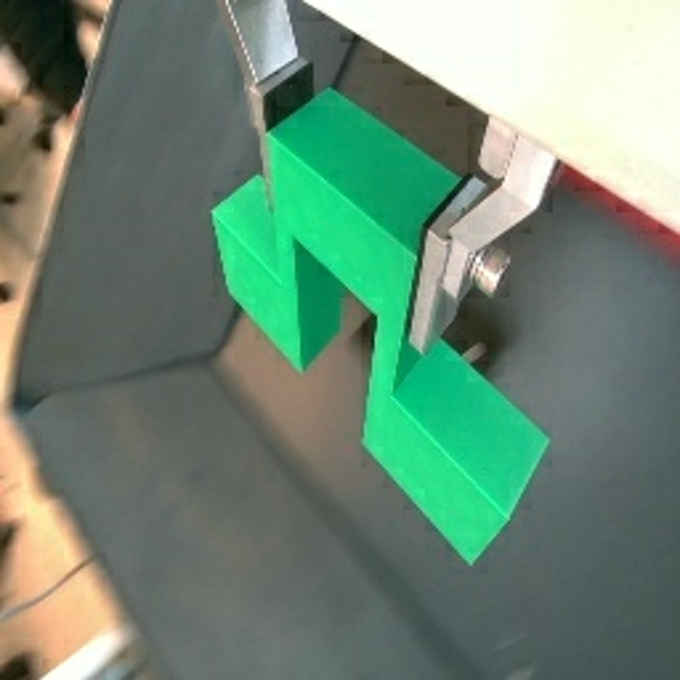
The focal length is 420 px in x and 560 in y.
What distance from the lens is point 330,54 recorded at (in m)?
0.438

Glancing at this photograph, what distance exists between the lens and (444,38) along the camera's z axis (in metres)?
0.070

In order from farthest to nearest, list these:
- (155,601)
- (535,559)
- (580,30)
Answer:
(155,601), (535,559), (580,30)

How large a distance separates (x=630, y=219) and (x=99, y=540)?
551 mm

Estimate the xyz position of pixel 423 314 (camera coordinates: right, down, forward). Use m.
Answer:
(0.026, -0.005, 0.120)

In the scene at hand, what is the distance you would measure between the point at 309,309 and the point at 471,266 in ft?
0.313

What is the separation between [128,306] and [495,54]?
1.549ft

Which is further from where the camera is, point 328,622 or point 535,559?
point 328,622

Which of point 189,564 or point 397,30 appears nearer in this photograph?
point 397,30

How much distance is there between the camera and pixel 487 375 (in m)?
0.402

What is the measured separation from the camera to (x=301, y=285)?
6.90 inches

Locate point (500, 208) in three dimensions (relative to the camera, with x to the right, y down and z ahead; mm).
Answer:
(39, -23, 96)

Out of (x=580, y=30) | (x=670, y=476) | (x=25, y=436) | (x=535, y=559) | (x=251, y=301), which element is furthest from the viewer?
(x=25, y=436)

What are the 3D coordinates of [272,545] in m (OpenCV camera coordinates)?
(-0.067, 0.171, 0.457)

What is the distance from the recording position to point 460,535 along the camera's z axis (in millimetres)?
162

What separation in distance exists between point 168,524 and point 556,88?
19.03 inches

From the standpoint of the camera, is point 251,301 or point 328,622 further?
point 328,622

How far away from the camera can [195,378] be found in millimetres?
531

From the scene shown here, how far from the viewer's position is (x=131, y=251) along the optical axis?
425mm

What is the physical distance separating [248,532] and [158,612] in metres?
0.105

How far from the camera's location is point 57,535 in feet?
3.537

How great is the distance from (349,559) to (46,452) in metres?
0.352

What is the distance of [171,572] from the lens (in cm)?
43.5
